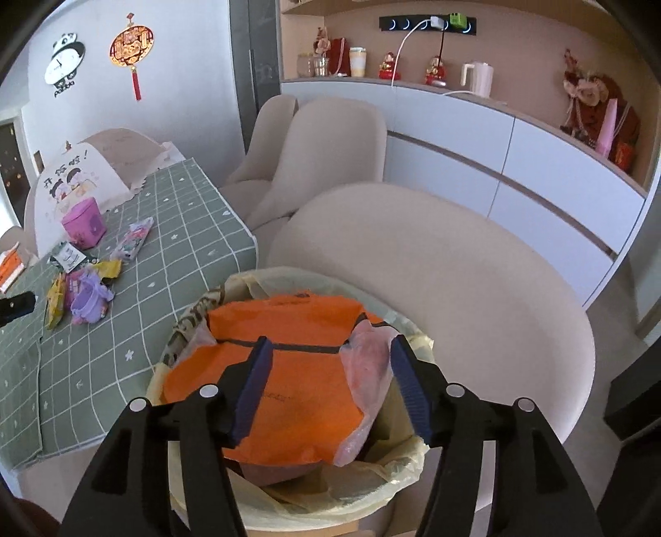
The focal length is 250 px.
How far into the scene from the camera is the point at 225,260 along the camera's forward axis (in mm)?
310

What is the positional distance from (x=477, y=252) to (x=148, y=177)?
0.861m

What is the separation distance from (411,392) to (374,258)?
152mm

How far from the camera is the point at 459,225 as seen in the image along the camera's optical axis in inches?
7.29

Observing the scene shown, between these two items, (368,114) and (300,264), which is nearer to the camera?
(300,264)

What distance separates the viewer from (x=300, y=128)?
792 millimetres

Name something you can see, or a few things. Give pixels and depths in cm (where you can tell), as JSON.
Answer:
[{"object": "orange bag", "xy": [281, 393]}, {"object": "trash bin", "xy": [289, 508]}, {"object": "pink plastic bag", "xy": [367, 372], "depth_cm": 11.8}]

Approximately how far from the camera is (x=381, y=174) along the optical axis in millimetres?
730

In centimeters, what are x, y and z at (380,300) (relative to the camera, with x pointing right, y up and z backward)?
(4.4, -2.0, -22.5)

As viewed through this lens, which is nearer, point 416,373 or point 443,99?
point 416,373

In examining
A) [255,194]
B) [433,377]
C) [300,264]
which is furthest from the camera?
[255,194]

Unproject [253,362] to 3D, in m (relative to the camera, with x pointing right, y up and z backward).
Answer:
(-0.030, -0.033, -0.093)

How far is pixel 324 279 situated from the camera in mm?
234

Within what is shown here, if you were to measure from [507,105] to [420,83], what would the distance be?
0.397m

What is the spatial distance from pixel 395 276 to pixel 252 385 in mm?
162

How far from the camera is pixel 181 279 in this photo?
0.287m

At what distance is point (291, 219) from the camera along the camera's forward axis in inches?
10.47

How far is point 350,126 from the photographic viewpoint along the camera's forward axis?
28.28 inches
